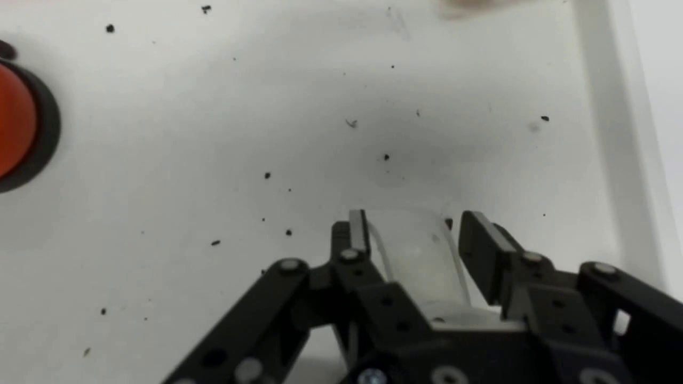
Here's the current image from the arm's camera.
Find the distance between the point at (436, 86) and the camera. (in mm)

~230 mm.

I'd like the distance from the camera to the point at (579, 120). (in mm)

~239 mm.

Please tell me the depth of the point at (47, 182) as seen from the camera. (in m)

~0.200 m.

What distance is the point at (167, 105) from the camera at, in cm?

~21.0 cm.

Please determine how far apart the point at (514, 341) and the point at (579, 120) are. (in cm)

~20.1 cm.

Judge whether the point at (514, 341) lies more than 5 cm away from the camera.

Yes.

